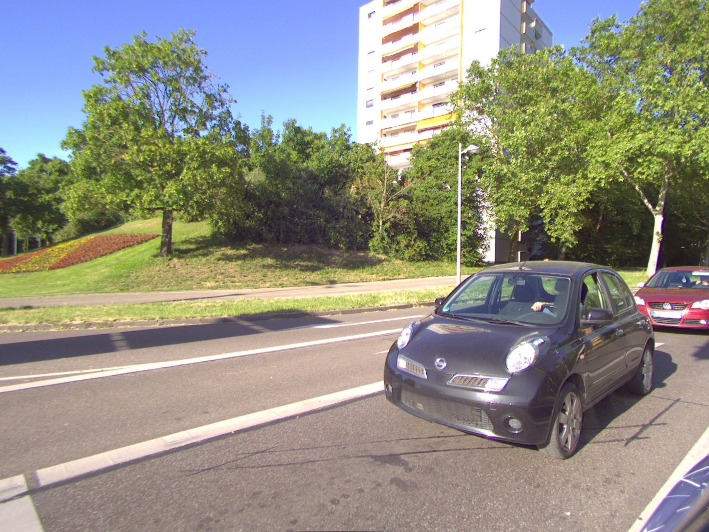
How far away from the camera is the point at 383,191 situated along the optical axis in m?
29.4

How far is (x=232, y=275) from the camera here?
21597 mm

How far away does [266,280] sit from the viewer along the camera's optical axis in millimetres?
21416

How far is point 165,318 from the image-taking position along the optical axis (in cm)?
1064

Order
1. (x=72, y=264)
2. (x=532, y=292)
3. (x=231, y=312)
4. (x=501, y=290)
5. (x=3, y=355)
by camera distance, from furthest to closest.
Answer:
(x=72, y=264), (x=231, y=312), (x=3, y=355), (x=532, y=292), (x=501, y=290)

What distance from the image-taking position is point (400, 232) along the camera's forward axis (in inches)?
1181

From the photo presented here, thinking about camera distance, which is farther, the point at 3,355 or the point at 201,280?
the point at 201,280

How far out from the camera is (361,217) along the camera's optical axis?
29695 mm

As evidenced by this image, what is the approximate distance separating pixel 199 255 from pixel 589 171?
2912 cm

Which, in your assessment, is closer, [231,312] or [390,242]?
[231,312]

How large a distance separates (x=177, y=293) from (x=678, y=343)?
16.5m

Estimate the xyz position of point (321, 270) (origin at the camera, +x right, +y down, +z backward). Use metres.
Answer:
(-1.80, 0.23, -23.84)

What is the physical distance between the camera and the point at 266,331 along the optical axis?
9.50 m

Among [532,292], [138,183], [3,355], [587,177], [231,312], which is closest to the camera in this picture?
[532,292]

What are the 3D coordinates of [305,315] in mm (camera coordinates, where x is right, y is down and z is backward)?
(-1384, 1332, -12294)

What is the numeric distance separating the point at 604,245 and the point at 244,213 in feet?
142

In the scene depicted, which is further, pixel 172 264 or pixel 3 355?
pixel 172 264

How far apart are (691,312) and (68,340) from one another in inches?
505

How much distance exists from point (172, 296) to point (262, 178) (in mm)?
15073

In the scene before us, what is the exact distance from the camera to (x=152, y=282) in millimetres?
20258

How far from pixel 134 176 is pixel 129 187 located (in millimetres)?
1612

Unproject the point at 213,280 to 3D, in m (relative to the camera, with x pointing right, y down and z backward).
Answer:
(-6.67, 0.67, -20.66)

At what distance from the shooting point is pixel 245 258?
23.7 meters
